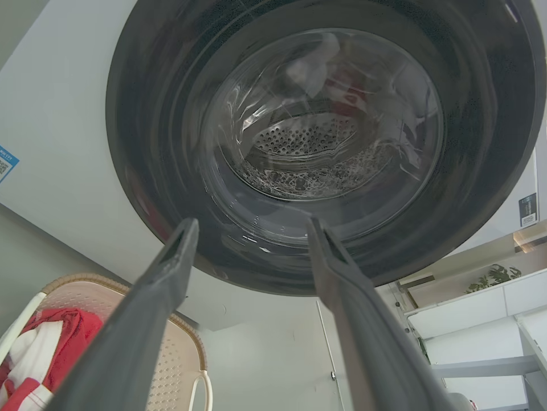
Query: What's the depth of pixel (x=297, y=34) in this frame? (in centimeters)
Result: 27.1 cm
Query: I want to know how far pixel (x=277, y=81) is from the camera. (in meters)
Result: 0.320 m
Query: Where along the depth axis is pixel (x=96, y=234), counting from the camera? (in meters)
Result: 0.438 m
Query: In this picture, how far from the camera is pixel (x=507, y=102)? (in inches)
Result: 10.8 in
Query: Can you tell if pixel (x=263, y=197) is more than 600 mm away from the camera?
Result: No
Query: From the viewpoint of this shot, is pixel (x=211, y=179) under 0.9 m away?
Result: Yes
